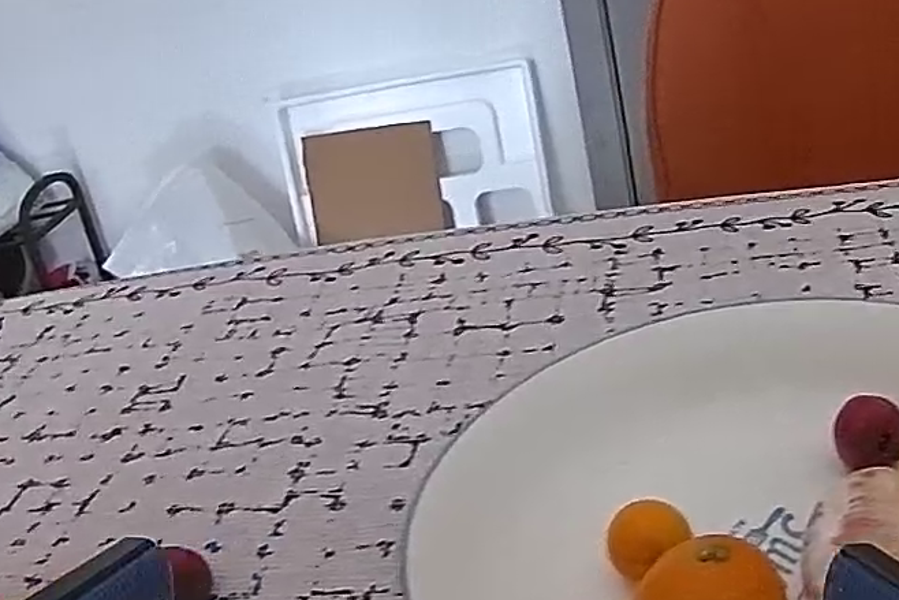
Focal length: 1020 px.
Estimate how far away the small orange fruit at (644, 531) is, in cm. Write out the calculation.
Physical size ≈ 2.3 cm
Edge pixels: (611, 560), (673, 507)
Apparent size = √((673 - 611)² + (560 - 507)²) = 82 px
Depth = focal length × physical size / apparent size = 1020 × 2.3 / 82 = 28.6 cm
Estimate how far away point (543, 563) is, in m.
0.293
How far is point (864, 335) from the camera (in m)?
0.329
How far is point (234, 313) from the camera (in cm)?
52.5
